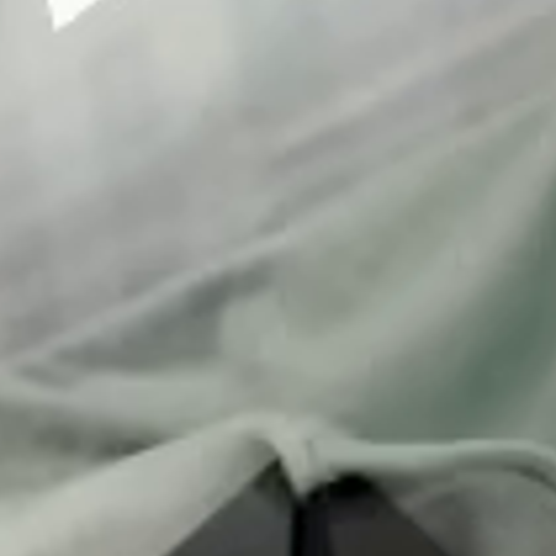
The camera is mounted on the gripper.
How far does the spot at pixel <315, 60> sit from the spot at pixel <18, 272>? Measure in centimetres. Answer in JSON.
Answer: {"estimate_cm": 18.0}
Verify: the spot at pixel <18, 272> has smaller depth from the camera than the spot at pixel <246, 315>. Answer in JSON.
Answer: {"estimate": false}
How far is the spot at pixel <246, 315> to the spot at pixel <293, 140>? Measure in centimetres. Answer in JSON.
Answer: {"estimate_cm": 5.8}
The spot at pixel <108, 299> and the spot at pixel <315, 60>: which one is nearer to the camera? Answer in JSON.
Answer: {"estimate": "spot at pixel <315, 60>"}
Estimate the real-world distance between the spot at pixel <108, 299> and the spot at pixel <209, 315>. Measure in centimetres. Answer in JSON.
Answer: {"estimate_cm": 5.8}
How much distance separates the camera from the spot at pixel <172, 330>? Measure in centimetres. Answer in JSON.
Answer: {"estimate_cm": 41.8}
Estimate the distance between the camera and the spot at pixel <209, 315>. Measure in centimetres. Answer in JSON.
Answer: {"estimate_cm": 40.5}
